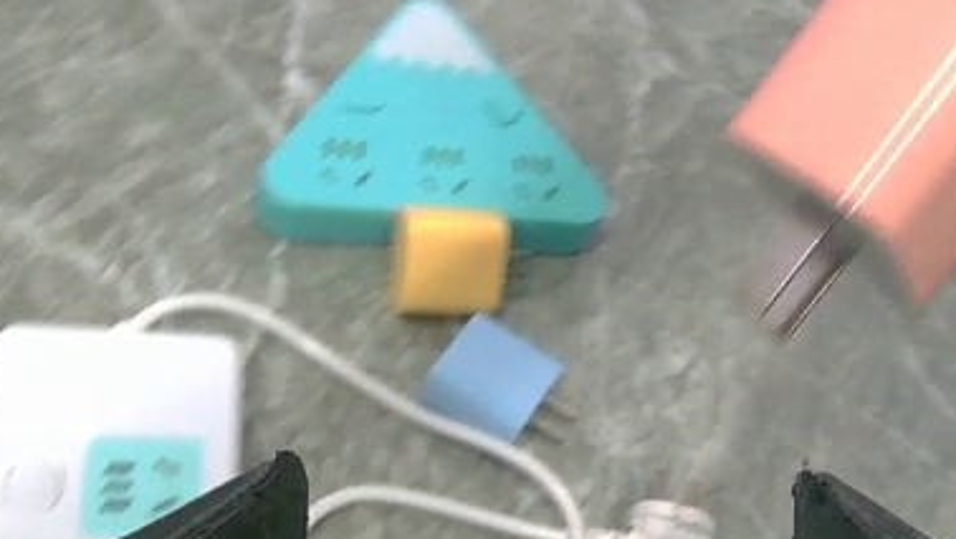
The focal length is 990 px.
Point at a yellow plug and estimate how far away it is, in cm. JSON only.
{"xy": [451, 251], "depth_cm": 39.9}
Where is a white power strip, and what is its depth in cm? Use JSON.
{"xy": [110, 426], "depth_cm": 32.0}
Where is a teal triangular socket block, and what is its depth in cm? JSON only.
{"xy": [423, 122], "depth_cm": 43.1}
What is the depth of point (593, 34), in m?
0.571
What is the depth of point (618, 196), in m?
0.505
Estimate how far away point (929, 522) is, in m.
0.457
